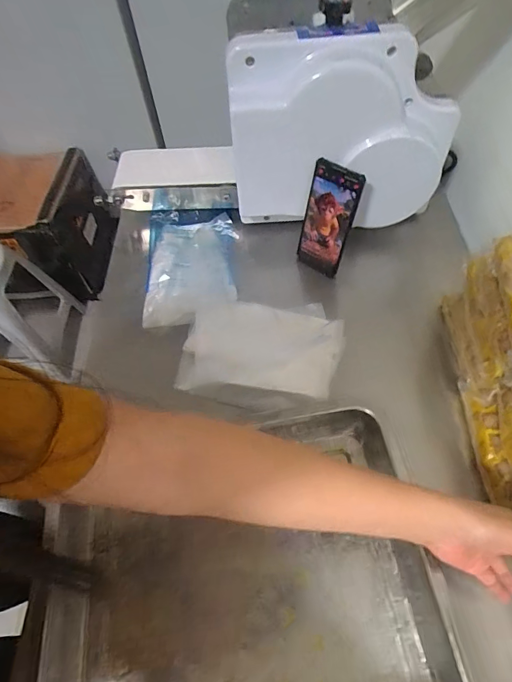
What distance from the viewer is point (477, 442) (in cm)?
46.5

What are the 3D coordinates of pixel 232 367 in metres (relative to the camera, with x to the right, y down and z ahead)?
(-0.032, 0.036, 0.534)

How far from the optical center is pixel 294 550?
0.440 metres

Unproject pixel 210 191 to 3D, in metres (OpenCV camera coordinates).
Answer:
(-0.079, -0.262, 0.686)

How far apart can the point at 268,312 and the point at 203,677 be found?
1.419ft

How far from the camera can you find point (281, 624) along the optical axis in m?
0.406

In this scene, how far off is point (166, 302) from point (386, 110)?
41.4 cm

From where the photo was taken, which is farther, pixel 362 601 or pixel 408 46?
pixel 408 46

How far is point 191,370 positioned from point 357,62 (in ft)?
1.433

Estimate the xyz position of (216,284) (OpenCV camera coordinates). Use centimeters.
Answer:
(-6.4, -9.1, 63.3)

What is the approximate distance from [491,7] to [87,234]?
4.809 feet

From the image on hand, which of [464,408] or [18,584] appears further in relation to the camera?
[18,584]

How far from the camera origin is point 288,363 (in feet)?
1.665

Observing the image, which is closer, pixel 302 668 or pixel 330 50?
pixel 302 668

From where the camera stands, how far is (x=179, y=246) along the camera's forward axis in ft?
2.189

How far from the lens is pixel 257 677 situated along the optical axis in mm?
383

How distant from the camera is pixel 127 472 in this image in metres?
0.251

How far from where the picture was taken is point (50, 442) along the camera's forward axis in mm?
213

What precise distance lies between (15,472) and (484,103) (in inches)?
33.71

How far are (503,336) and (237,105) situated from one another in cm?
43.6

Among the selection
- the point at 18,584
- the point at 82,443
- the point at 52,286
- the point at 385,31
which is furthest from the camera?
the point at 52,286

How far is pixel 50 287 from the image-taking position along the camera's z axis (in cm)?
148.6

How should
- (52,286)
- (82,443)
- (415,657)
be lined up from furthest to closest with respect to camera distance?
1. (52,286)
2. (415,657)
3. (82,443)
